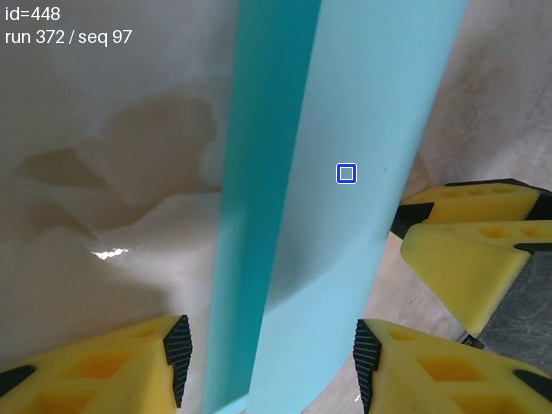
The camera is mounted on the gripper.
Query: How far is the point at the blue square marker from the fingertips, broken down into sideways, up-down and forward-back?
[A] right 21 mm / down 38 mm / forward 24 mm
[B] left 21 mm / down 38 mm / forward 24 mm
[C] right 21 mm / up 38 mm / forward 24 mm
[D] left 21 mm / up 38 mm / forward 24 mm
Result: [C] right 21 mm / up 38 mm / forward 24 mm
